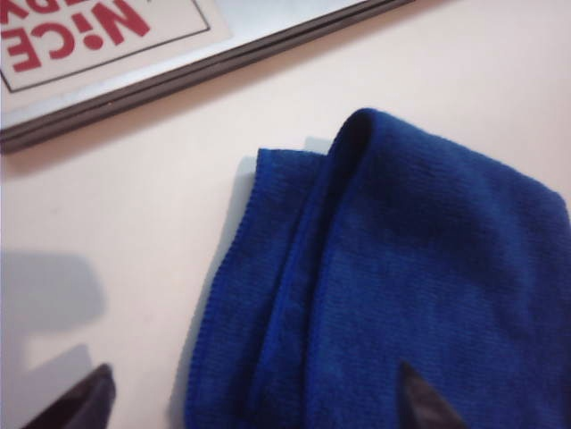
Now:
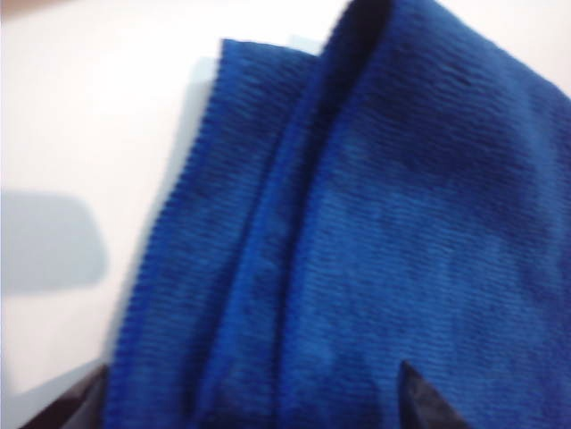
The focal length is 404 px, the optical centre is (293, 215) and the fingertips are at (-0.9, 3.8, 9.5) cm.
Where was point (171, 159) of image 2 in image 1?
[225, 230]
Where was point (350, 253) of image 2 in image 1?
[355, 297]
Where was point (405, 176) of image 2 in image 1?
[395, 239]
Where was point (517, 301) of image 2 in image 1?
[494, 338]
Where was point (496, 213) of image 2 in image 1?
[470, 267]
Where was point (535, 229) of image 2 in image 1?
[504, 279]
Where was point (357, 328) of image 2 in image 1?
[363, 355]
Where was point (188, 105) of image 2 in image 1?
[236, 191]
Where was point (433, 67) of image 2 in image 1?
[405, 166]
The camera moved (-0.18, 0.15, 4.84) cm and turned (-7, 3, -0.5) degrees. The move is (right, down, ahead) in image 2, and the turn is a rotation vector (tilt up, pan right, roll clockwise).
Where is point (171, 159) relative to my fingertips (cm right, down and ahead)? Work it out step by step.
Match in image 1: (225, 230)
Lens distortion: small
Corrected for the turn = (225, 230) rotated by (7, -3, 0.5) degrees = (203, 180)
Parallax in x = 203 - 171 = 32 px
Pixels from centre = 203 - 293 = -90 px
Depth = (focal length * move right - pixels from centre * move ahead) / parallax = (404 * (-0.18) - (-90) * 4.84) / 32 = (-72.72 - (-435.6)) / 32 = 362.88 / 32 = 11.3 cm
Right of the camera = (x - centre x) * depth / focal length = (171 - 293) * 11.3 / 404 = -3.4 cm
Down from the camera = (y - centre y) * depth / focal length = (159 - 215) * 11.3 / 404 = -1.6 cm
From the fingertips = (right, down, depth) - fingertips = (-3.4, -1.6, 11.3) - (-0.9, 3.8, 9.5) = (-2.5, -5.4, 1.8) cm
Would the fingertips close on that exact spot? no
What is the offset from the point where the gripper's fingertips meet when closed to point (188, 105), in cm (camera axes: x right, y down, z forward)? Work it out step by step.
Match in image 1: (236, 191)
Lens distortion: small
Corrected for the turn = (236, 191) rotated by (7, -3, 0.5) degrees = (214, 140)
Parallax in y = 140 - 105 = 35 px
Pixels from centre = 140 - 215 = -75 px
Depth = (focal length * move down - pixels from centre * move ahead) / parallax = (404 * 0.15 - (-75) * 4.84) / 35 = (60.6 - (-363)) / 35 = 423.6 / 35 = 12.1 cm
Right of the camera = (x - centre x) * depth / focal length = (188 - 293) * 12.1 / 404 = -3.1 cm
Down from the camera = (y - centre y) * depth / focal length = (105 - 215) * 12.1 / 404 = -3.3 cm
From the fingertips = (right, down, depth) - fingertips = (-3.1, -3.3, 12.1) - (-0.9, 3.8, 9.5) = (-2.2, -7.1, 2.6) cm
Would the fingertips close on that exact spot? no
